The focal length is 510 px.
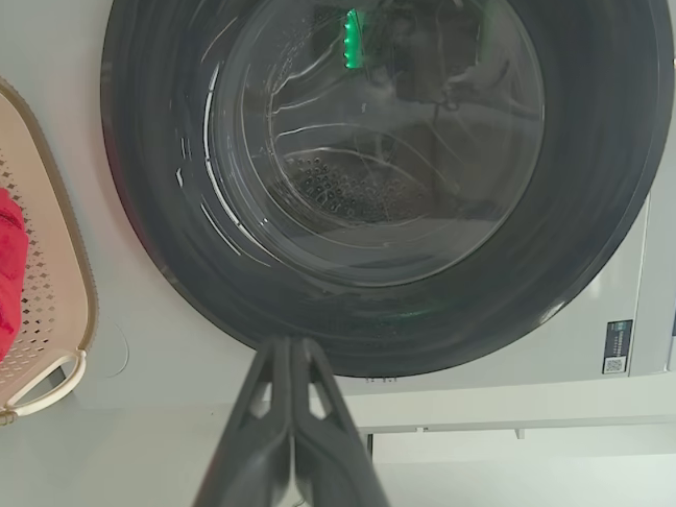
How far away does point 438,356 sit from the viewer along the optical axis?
502 mm

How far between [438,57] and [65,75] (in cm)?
33.9

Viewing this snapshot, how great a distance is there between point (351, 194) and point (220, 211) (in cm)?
13.4

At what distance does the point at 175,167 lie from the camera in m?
0.457

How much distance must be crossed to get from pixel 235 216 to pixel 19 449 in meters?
0.419

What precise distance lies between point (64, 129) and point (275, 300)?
262 mm

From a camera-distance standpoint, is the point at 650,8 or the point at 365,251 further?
the point at 365,251

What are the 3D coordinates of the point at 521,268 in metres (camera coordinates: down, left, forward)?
(0.015, -0.170, 0.493)

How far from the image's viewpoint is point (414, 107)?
1.640 feet

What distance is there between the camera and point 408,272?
51.7cm

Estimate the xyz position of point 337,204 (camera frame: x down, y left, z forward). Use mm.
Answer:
(-49, 0, 529)

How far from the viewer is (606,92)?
0.432 m

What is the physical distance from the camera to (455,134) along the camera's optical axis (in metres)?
0.499

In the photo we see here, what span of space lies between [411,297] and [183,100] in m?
0.281

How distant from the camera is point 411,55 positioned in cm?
48.3

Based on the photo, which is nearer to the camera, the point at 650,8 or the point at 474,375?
the point at 650,8

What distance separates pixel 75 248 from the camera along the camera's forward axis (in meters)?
0.493

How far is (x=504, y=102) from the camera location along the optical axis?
18.73 inches

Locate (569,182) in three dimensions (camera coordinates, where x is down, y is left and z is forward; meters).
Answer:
(-0.060, -0.198, 0.465)

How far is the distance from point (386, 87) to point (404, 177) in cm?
8.7
